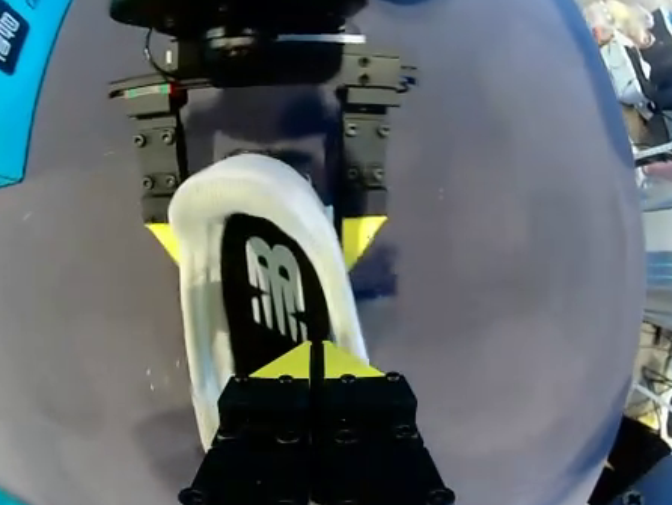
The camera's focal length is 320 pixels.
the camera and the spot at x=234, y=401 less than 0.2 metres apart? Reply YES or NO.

YES

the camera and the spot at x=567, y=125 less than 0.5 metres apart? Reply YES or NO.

YES

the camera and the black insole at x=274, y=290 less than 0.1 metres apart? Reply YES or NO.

NO

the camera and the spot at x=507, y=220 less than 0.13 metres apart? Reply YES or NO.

NO

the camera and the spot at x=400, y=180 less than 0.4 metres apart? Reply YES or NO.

YES

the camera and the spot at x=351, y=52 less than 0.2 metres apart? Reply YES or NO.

YES

